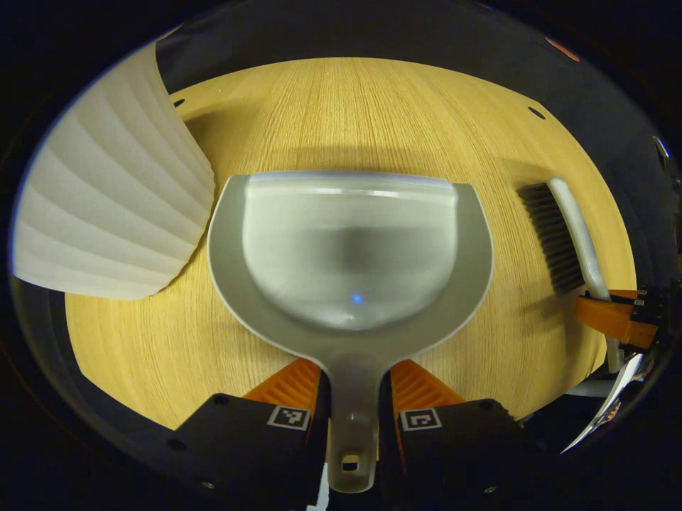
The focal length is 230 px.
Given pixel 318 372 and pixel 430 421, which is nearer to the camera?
pixel 430 421

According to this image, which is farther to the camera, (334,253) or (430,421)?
(334,253)

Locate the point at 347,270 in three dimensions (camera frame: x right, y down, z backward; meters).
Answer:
(0.004, 0.012, -0.154)

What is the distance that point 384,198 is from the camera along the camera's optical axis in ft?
0.53

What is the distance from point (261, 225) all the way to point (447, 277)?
0.14 meters

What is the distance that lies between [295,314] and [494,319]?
16.3 centimetres

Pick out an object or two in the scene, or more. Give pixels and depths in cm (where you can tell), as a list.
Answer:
- broom [569, 234]
- grey dustpan [352, 248]: 15.7 cm
- white ribbed garbage bin [111, 213]

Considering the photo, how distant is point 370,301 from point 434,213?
0.09 meters

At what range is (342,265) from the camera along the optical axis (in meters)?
0.15

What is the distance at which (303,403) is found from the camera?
0.08 m

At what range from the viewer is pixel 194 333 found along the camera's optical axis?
0.513ft

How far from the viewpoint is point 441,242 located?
157 millimetres

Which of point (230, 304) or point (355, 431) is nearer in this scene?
point (355, 431)

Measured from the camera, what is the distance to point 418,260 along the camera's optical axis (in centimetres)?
15.5

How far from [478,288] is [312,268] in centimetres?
11.2

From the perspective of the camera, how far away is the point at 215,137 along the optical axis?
0.20 meters

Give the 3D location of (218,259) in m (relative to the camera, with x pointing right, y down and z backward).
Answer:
(-0.079, 0.003, -0.131)

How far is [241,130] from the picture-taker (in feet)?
0.65
